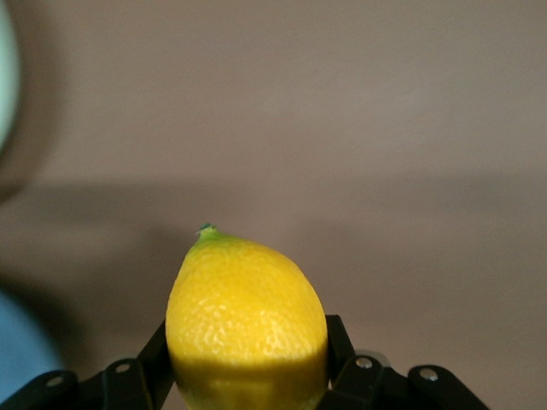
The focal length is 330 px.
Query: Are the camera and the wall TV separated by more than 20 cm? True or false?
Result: not in this picture
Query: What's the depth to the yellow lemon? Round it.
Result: 12 cm
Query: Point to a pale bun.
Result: no pale bun in view
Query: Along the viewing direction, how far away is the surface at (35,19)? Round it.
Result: 21 cm
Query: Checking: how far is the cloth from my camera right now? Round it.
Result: cloth not visible
